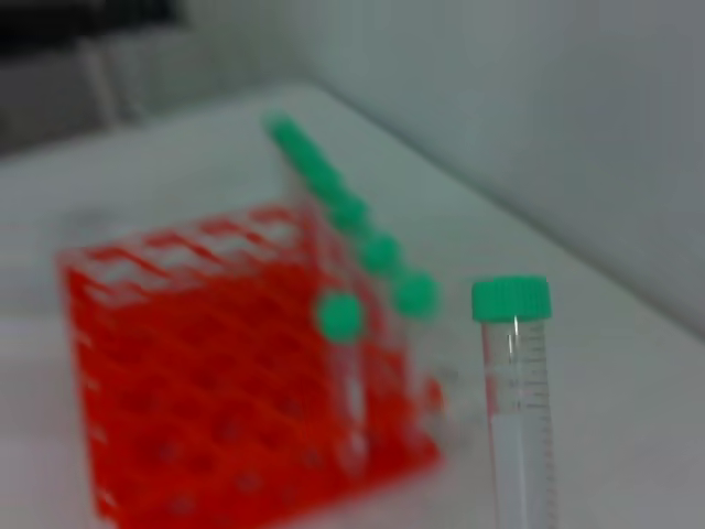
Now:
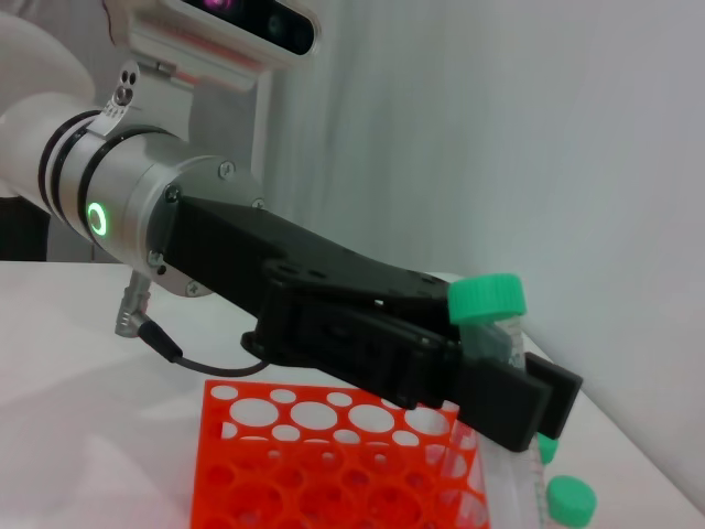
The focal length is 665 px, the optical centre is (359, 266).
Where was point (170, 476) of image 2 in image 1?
[53, 337]
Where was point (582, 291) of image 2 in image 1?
[403, 55]
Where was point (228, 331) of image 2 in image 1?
[77, 197]
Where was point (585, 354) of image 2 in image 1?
[421, 114]
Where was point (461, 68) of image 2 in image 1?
out of view
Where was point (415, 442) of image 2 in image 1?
[267, 238]
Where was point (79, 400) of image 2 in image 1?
out of view
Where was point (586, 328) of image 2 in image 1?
[416, 90]
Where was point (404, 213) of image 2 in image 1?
[236, 28]
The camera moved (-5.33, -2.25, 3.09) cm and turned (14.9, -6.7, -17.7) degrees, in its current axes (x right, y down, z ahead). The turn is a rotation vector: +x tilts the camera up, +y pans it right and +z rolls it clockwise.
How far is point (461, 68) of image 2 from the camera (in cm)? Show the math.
In image 1: out of view, so can't triangulate
Estimated depth ≈ 80.7 cm
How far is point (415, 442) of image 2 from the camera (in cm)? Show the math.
In image 1: (267, 238)
Lens distortion: small
Without the rotation = (267, 238) rotated by (-14.9, 6.7, 17.7) degrees = (330, 395)
Parallax in x = 330 − 415 = -85 px
Pixels from centre = 330 − 359 = -29 px
Depth = (focal length × move right − pixels from centre × move ahead) ÷ parallax = (665 × (-5.33) − (-29) × 3.09) ÷ (-85) = (-3544.45 − (-89.61)) ÷ (-85) = -3454.84 ÷ (-85) = 40.6 cm
